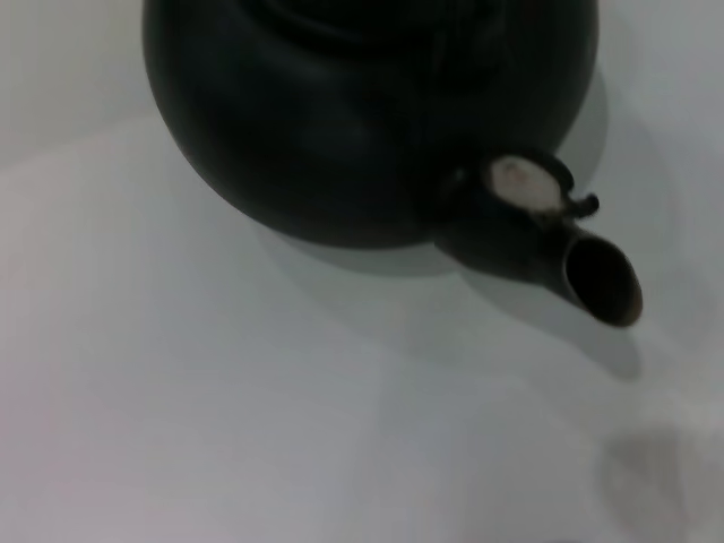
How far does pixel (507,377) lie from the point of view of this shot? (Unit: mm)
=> 207mm.
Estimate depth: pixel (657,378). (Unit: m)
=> 0.207m.
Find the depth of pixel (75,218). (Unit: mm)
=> 223mm.
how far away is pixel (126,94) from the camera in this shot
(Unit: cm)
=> 23.9cm.
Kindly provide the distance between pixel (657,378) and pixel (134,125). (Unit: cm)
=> 18.8cm.
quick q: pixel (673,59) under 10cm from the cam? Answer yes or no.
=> No.
